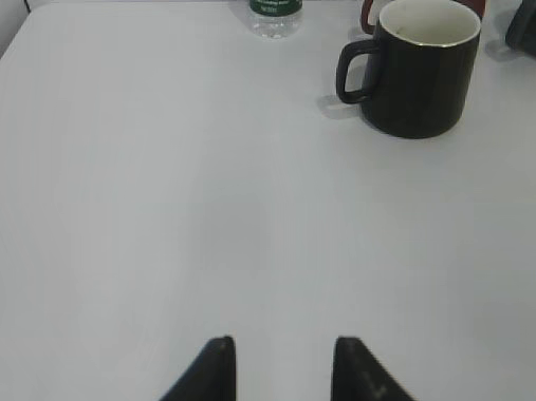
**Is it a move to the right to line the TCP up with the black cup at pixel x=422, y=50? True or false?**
True.

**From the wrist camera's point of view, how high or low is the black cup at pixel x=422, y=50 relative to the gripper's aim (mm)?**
63 up

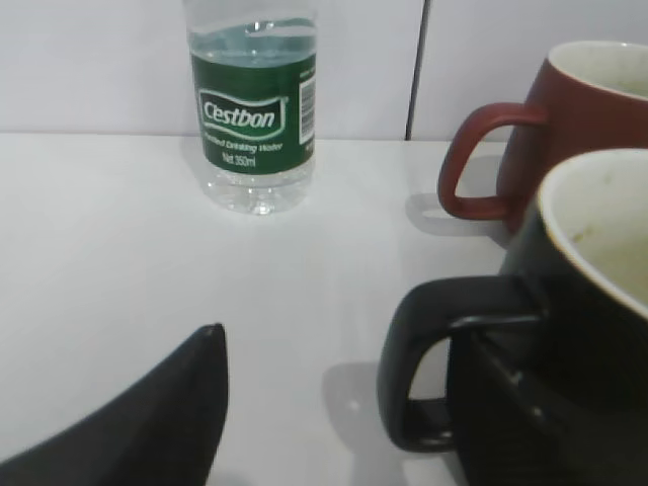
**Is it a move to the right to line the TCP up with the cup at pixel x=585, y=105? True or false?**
True.

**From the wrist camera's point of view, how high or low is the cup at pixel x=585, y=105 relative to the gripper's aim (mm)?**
49 up

